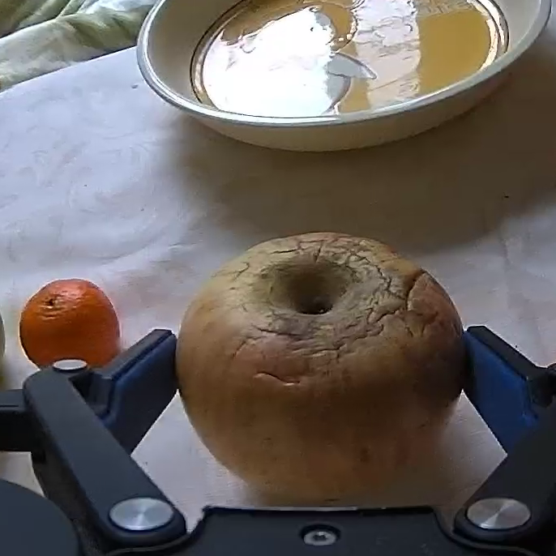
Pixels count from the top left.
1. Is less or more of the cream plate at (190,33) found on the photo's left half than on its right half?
more
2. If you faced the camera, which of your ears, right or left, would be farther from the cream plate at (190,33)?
left
